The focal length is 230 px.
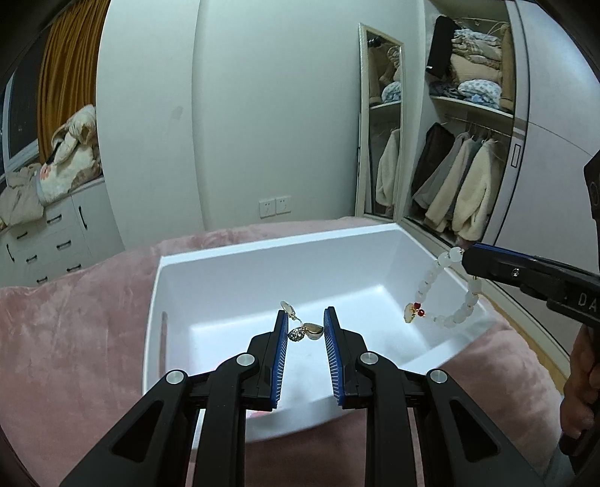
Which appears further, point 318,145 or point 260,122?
point 318,145

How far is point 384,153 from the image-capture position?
1749 millimetres

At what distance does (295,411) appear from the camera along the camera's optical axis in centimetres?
10.5

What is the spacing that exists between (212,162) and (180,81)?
409 mm

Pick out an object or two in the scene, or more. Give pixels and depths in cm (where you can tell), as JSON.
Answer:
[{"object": "open wardrobe", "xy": [469, 150], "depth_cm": 111.2}, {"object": "white box", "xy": [240, 262], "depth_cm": 22.8}, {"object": "bracelet", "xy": [450, 292]}]

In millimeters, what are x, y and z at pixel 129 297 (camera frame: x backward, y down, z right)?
(-272, 59, -257)

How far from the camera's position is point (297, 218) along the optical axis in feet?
4.222

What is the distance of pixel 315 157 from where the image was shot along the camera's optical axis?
3.682ft

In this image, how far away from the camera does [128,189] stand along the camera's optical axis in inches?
26.29

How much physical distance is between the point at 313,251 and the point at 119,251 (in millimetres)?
1305

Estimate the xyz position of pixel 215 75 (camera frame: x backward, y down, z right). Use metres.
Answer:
(-0.674, -0.751, -0.351)

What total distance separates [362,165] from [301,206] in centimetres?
40.8

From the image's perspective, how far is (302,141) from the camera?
1.038 m

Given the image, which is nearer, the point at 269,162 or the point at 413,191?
the point at 269,162

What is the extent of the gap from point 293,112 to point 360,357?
3.672 ft

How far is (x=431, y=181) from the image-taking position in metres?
1.402

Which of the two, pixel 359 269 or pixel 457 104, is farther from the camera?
pixel 457 104

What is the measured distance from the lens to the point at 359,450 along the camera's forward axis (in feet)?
0.496
